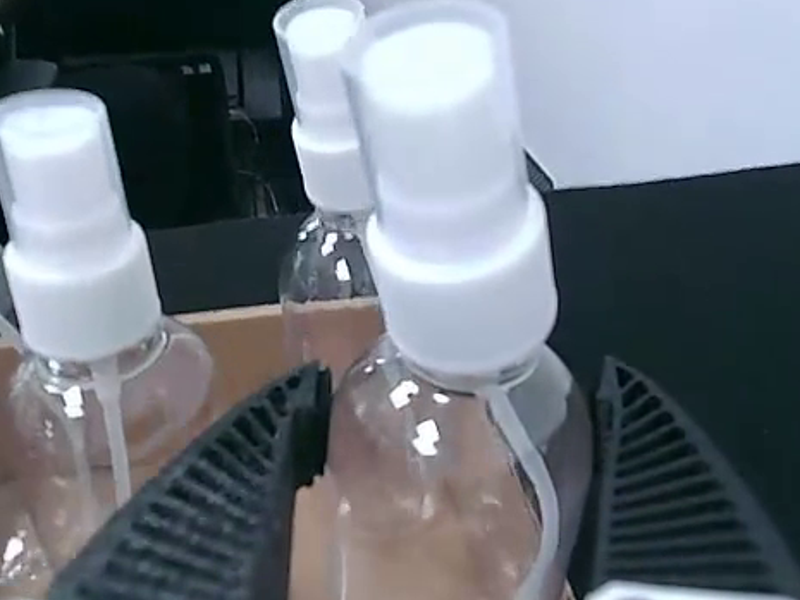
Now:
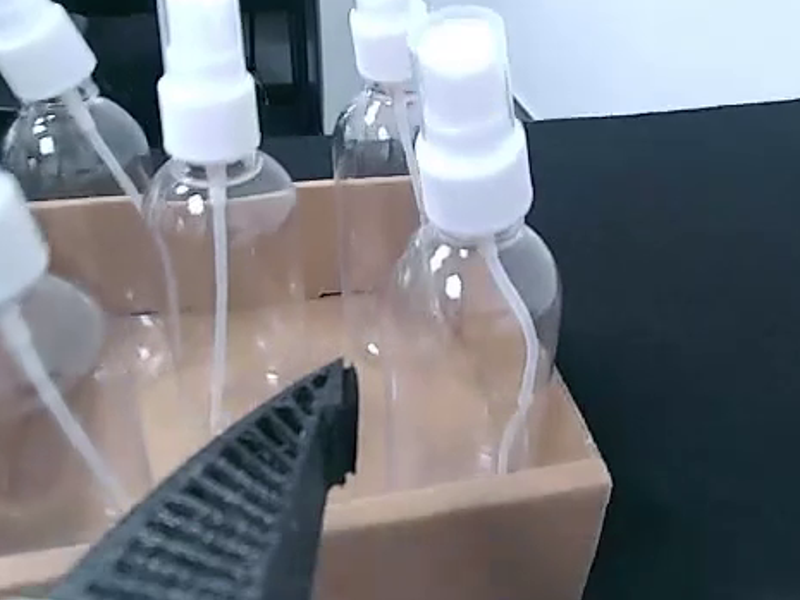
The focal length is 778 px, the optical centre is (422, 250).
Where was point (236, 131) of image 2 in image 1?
[123, 313]
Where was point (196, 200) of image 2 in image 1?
[75, 400]
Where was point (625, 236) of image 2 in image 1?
[655, 345]
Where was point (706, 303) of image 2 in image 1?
[762, 439]
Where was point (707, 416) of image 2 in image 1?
out of view
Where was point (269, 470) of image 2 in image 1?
on the gripper
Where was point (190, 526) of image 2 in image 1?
on the gripper
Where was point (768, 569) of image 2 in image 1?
out of view
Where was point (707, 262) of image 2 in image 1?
[757, 379]
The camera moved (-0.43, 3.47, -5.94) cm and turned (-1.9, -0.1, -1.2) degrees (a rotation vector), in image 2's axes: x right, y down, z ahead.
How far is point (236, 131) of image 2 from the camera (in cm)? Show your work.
In image 1: (123, 313)
Lens distortion: small
Without the rotation = (123, 313) rotated by (1.9, 0.1, 1.2) degrees = (124, 281)
Parallax in y = 281 - 131 = 150 px
Pixels from centre = 281 - 250 = 31 px
Depth = (focal length * move down - pixels from centre * move ahead) / parallax = (778 * 3.47 - 31 * (-5.94)) / 150 = (2699.66 - (-184.14)) / 150 = 2883.8 / 150 = 19.2 cm
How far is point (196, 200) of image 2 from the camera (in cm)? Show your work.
In image 1: (75, 400)
Lens distortion: small
Without the rotation = (75, 400) rotated by (1.9, 0.1, 1.2) degrees = (76, 366)
Parallax in y = 366 - 200 = 166 px
Pixels from centre = 366 - 250 = 116 px
Depth = (focal length * move down - pixels from centre * move ahead) / parallax = (778 * 3.47 - 116 * (-5.94)) / 166 = (2699.66 - (-689.04)) / 166 = 3388.7 / 166 = 20.4 cm
